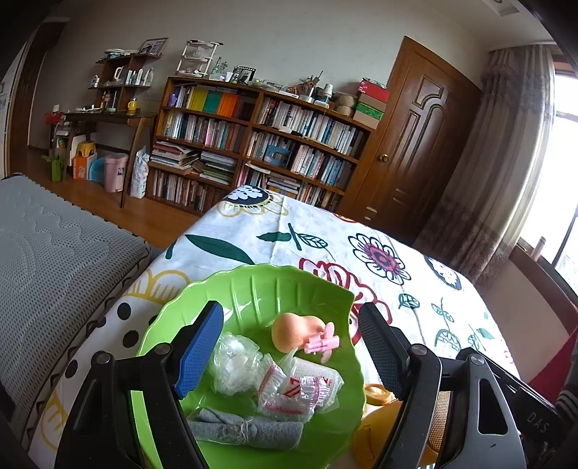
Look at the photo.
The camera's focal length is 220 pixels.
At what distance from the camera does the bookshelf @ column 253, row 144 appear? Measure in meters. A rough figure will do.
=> approx. 1.47 m
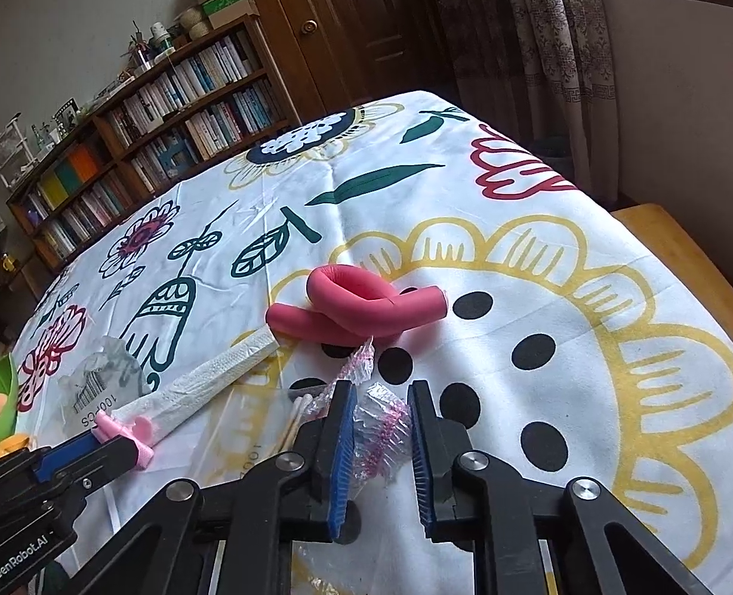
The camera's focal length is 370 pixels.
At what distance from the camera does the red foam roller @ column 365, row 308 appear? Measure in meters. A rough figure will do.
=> approx. 0.15 m
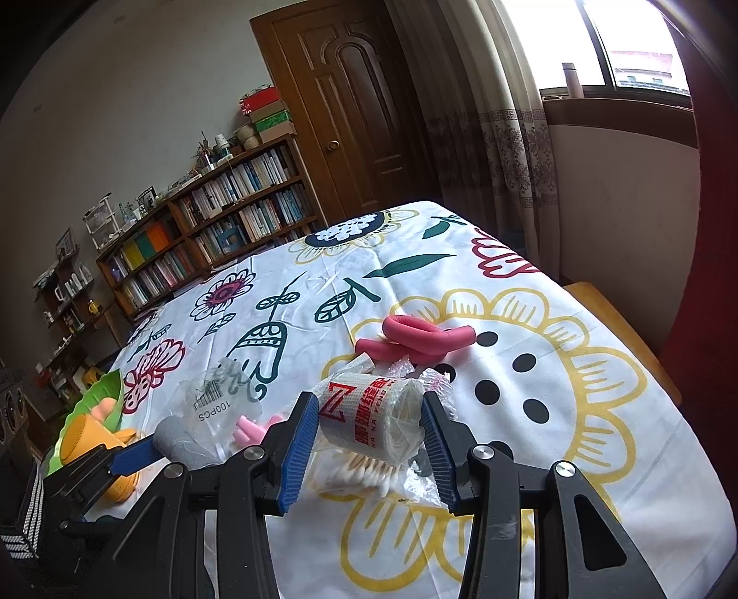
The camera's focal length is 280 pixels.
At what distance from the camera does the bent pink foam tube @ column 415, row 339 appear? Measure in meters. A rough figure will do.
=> approx. 0.20 m
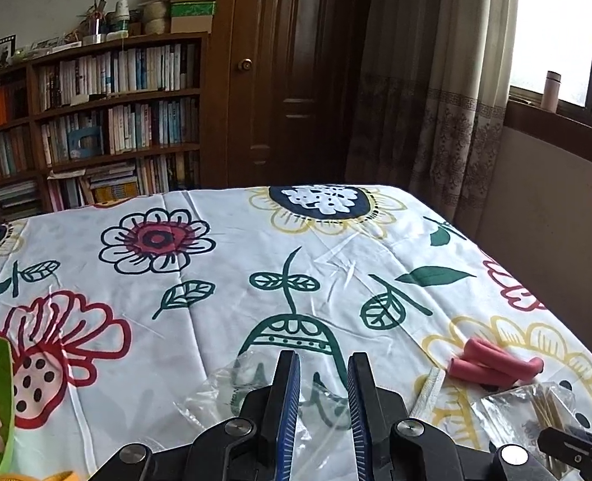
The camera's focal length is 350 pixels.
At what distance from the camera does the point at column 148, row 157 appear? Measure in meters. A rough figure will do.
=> approx. 1.46 m
